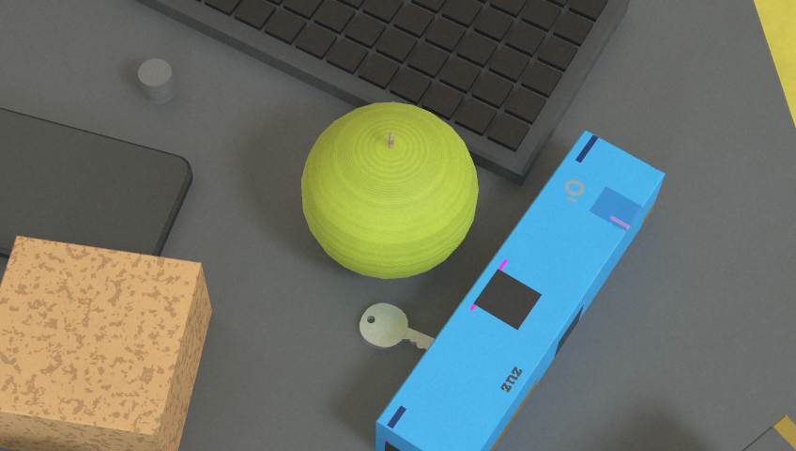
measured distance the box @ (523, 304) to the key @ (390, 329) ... 69 mm
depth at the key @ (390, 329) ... 650 mm
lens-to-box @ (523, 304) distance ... 620 mm
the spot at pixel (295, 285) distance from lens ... 665 mm
